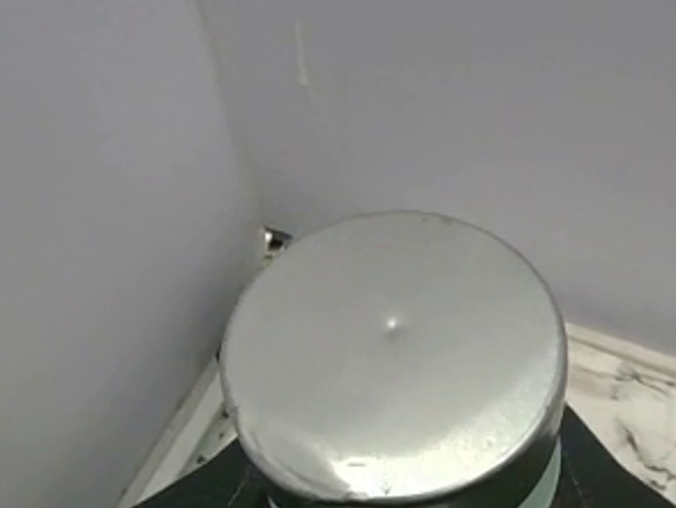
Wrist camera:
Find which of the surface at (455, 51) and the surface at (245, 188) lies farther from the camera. the surface at (245, 188)
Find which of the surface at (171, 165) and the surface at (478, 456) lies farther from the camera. the surface at (171, 165)
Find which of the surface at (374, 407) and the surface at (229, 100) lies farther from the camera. the surface at (229, 100)
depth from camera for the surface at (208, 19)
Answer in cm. ~36.1 cm
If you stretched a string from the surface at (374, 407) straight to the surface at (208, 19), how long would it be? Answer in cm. ~30.2 cm
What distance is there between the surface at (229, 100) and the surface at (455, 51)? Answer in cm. ~11.5 cm
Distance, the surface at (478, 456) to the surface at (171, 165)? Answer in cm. ~30.9 cm
